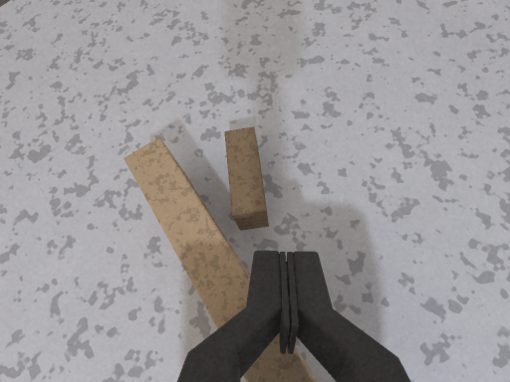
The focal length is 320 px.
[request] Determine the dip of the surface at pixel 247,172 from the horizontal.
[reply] 0 deg.
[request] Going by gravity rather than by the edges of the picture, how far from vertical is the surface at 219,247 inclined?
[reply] 89 deg.
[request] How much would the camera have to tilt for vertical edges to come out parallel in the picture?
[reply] 67 deg.
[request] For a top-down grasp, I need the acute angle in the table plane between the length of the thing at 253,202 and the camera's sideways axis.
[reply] 83 deg.
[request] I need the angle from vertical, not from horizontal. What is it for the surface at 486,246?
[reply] 90 deg.
